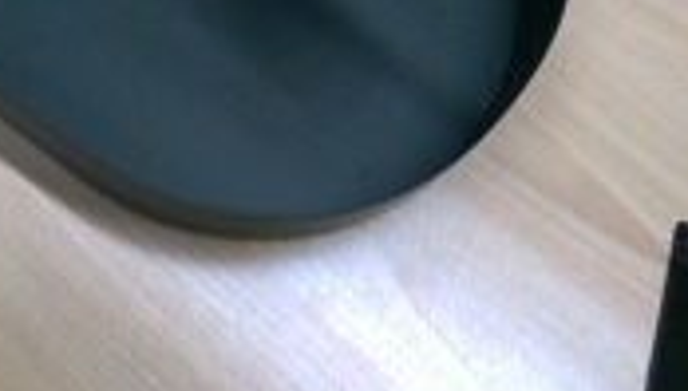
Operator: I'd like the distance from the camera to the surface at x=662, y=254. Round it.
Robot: Roughly 25 cm from the viewpoint.
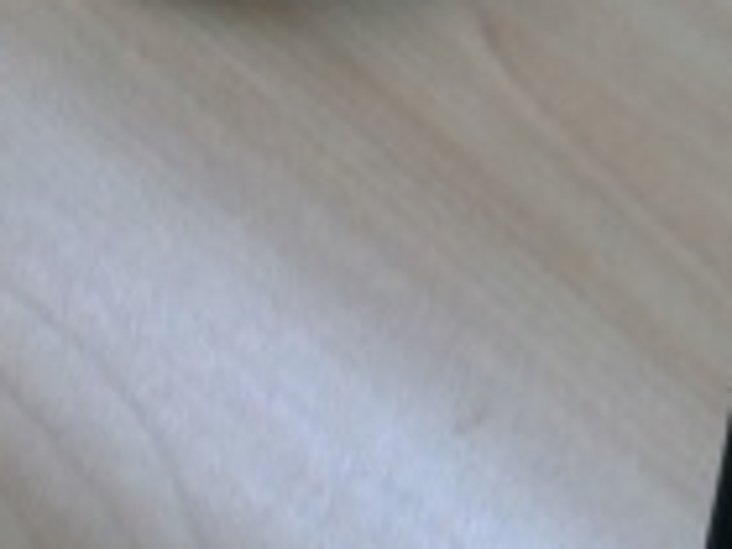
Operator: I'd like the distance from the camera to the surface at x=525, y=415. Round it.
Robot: Roughly 20 cm from the viewpoint.
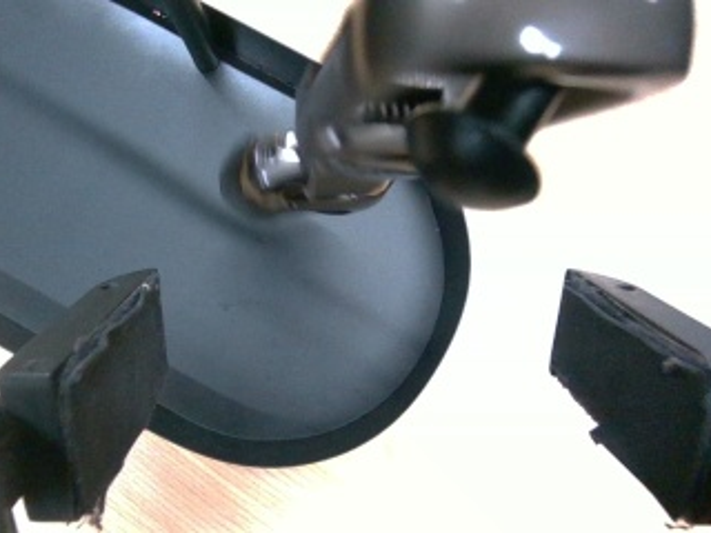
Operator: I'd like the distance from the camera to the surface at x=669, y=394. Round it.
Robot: Roughly 7 cm from the viewpoint.
